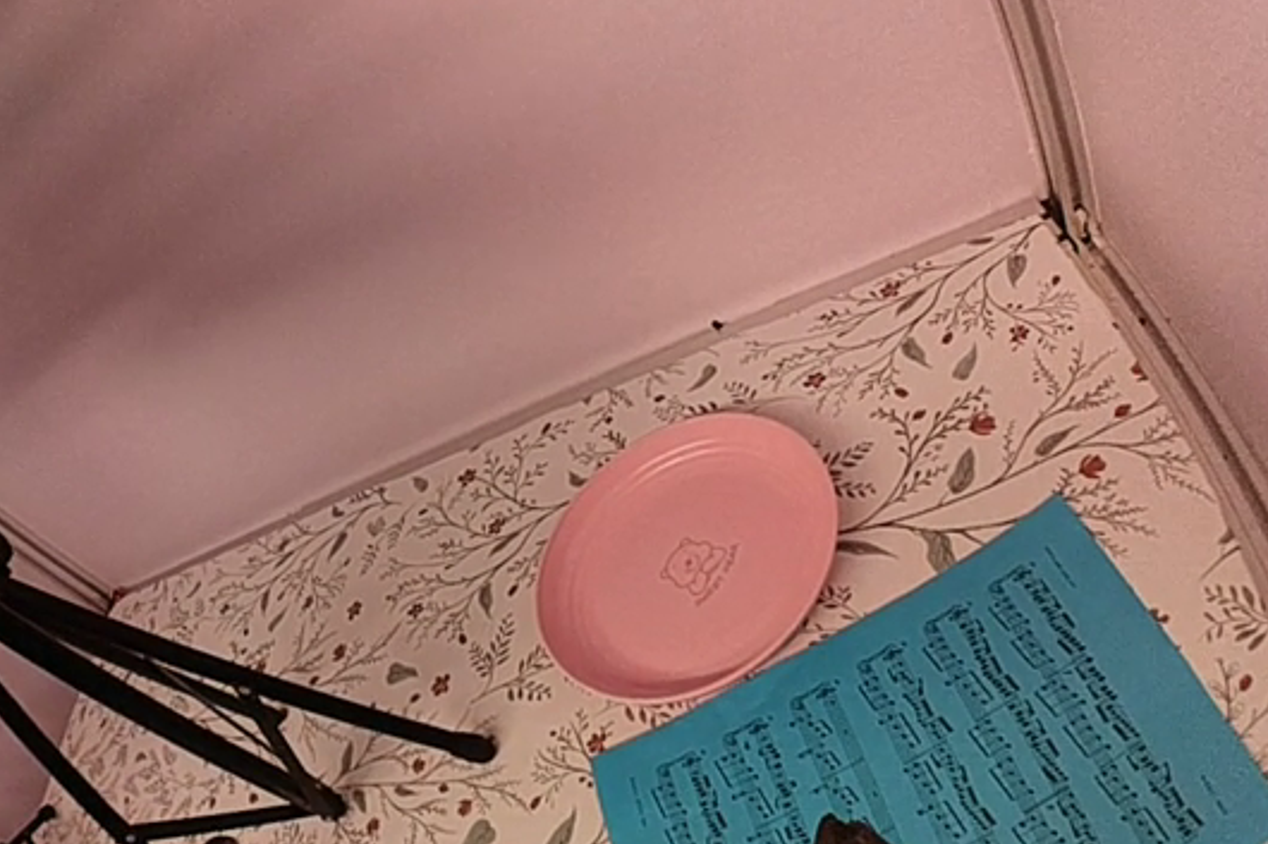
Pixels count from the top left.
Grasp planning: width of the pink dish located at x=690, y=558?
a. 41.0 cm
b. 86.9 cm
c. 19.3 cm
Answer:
c.
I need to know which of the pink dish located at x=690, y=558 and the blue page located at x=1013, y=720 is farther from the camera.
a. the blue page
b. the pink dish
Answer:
b.
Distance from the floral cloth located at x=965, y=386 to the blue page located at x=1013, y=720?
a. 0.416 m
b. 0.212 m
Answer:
b.
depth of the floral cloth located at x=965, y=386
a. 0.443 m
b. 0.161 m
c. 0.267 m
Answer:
a.
